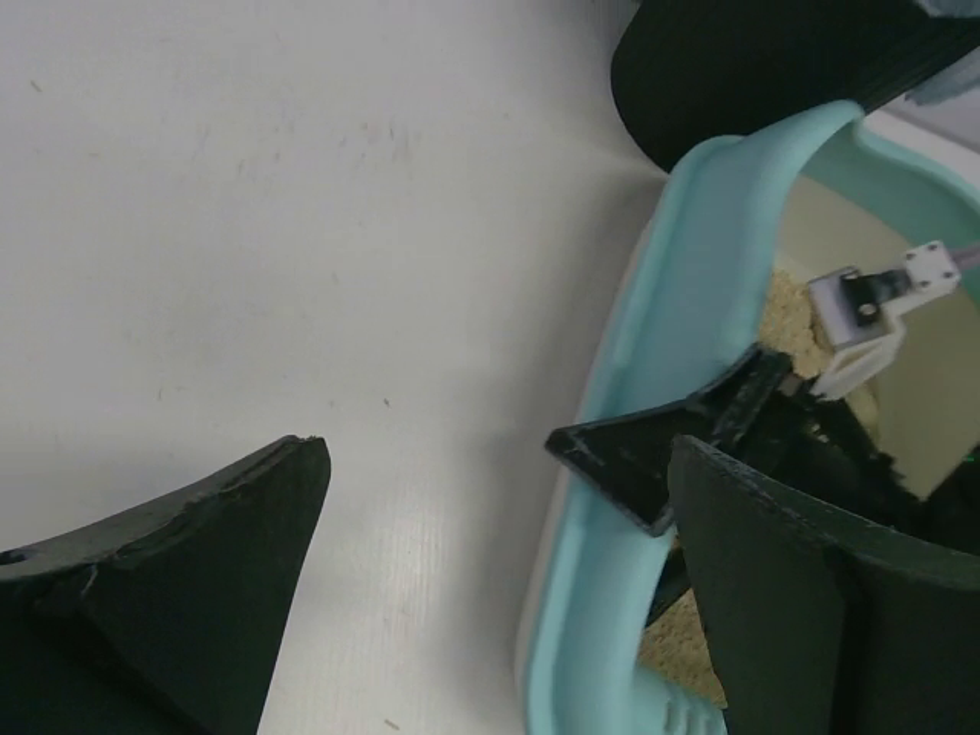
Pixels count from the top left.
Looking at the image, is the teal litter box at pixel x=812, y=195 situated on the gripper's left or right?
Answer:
right
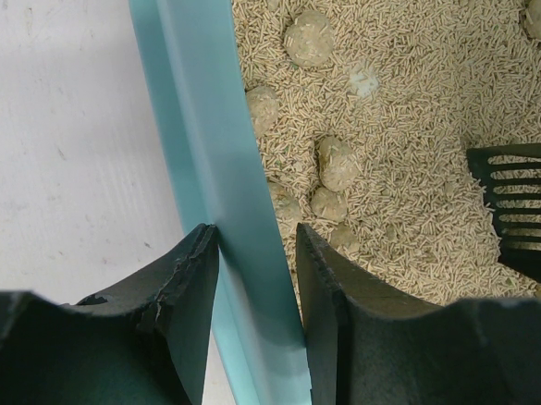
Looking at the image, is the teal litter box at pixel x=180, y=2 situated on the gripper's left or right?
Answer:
left
